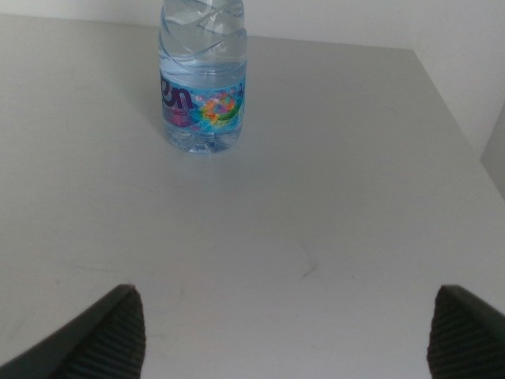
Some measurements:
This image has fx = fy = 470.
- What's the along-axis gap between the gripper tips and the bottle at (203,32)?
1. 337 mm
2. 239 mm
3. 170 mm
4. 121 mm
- 2.
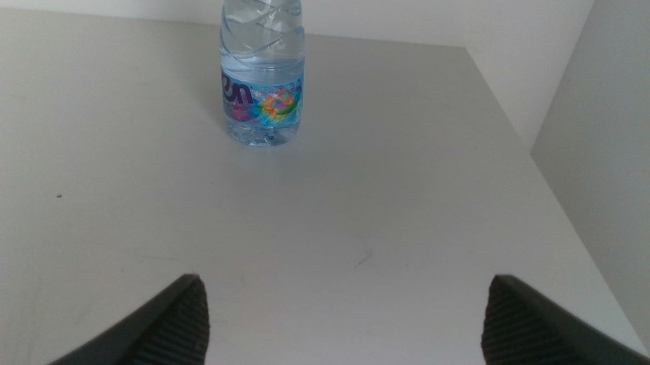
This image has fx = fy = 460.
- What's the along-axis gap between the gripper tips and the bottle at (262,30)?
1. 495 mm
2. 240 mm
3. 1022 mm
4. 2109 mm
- 2.
